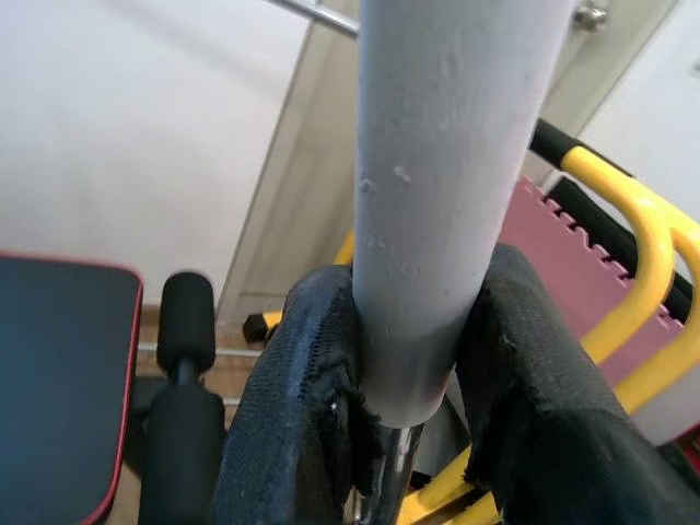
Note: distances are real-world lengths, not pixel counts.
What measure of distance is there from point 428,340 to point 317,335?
20 millimetres

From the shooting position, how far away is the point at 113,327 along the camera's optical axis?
1.418 feet

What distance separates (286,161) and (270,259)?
276 mm

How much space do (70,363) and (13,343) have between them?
4.8 cm

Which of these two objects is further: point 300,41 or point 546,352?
point 300,41

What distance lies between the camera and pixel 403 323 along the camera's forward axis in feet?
0.239

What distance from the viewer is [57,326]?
1.328ft

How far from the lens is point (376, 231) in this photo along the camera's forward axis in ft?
0.215

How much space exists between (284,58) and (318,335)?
2.378ft

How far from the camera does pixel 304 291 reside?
8.0cm

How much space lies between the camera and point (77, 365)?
38.4cm

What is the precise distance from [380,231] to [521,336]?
0.086 ft

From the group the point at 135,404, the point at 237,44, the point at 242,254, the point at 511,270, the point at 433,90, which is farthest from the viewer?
the point at 242,254

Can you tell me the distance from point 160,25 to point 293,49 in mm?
196

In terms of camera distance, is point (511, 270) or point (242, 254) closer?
point (511, 270)

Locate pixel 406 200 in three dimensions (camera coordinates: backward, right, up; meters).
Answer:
(-0.060, 0.008, 0.008)

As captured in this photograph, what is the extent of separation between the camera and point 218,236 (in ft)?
2.820

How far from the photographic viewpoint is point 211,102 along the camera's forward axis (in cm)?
70.9

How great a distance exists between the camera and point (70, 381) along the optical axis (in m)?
0.370

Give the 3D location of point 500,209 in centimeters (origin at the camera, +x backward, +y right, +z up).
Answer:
(-6.3, 2.1, 0.7)

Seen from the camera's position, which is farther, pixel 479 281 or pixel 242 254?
pixel 242 254

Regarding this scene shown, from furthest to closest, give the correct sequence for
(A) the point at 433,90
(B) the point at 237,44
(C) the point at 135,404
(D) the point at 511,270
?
(B) the point at 237,44 → (C) the point at 135,404 → (D) the point at 511,270 → (A) the point at 433,90

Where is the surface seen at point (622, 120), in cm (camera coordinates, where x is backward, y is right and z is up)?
(-94.0, 58.2, 29.4)
